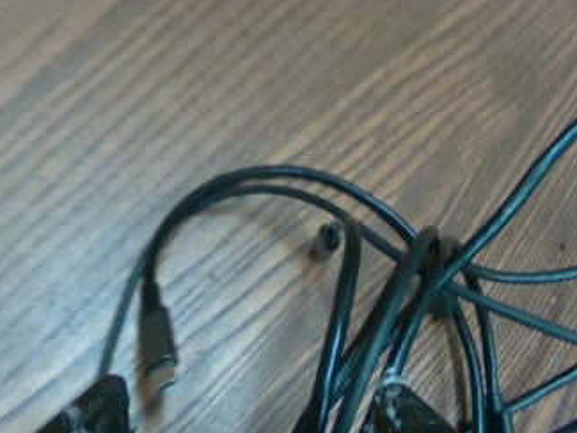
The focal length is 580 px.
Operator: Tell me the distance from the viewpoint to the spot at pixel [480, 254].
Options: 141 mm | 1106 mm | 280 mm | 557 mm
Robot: 280 mm
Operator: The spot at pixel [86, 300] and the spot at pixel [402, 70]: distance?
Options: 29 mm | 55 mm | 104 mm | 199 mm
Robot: 199 mm
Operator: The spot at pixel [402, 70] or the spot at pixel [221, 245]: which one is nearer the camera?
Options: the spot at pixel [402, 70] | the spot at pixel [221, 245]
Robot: the spot at pixel [221, 245]
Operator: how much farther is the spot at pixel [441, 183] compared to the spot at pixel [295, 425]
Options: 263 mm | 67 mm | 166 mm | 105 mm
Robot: 67 mm
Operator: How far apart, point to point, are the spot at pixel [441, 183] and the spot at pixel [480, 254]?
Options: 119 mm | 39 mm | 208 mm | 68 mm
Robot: 39 mm
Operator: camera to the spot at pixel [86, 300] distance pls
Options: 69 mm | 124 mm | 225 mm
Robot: 225 mm
